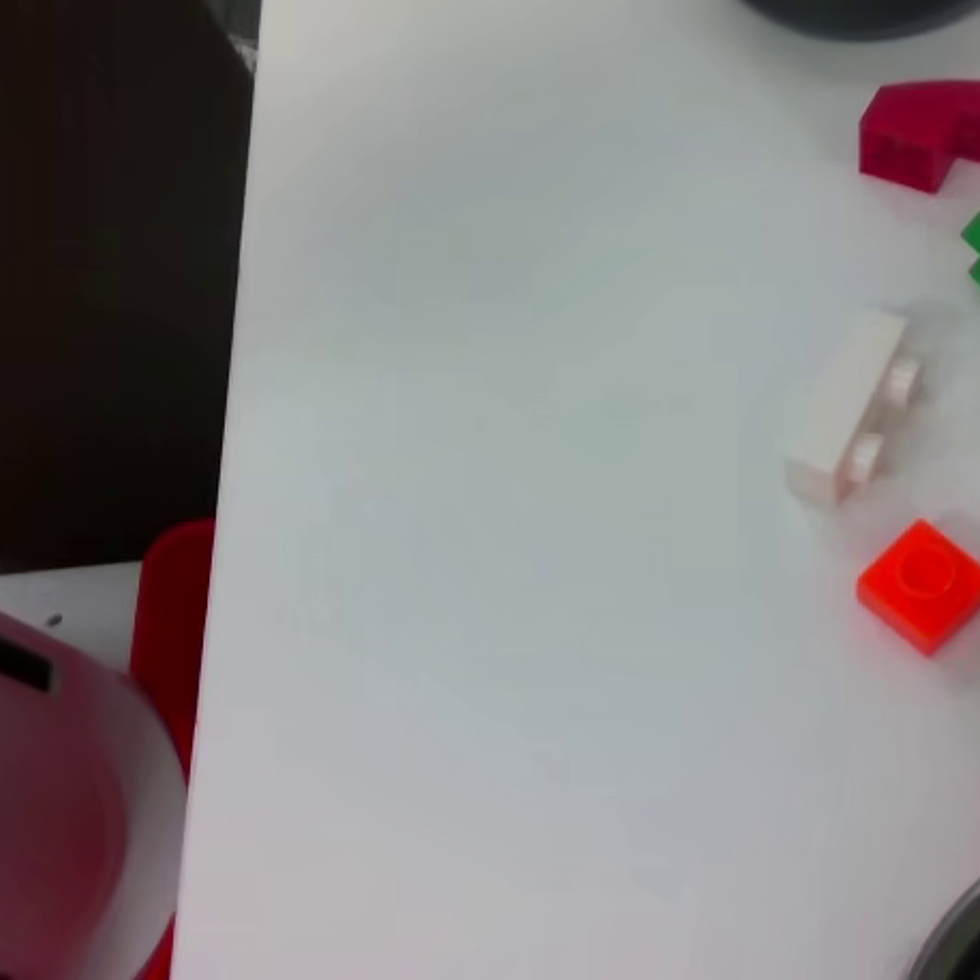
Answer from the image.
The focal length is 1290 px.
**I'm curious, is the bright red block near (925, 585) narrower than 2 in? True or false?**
true

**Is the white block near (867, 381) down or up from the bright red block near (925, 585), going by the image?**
up

